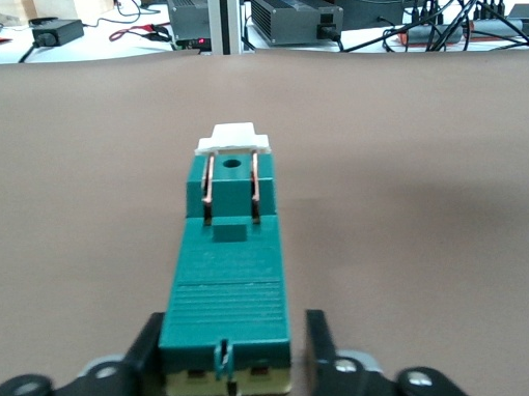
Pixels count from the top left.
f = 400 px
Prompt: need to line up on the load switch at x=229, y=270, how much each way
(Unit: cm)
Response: left 0.3; up 2.9

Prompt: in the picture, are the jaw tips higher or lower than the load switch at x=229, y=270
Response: lower

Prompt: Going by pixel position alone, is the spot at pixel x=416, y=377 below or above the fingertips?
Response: below

